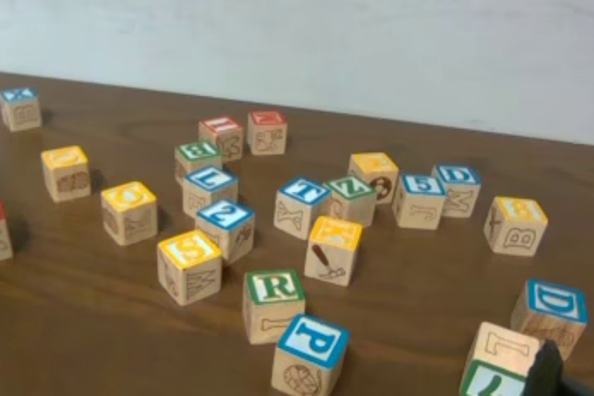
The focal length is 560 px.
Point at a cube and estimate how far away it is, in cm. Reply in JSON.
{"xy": [310, 347], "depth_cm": 27.7}
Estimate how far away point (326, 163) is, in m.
0.504
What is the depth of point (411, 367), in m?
0.310
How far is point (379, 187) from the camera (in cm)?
43.6
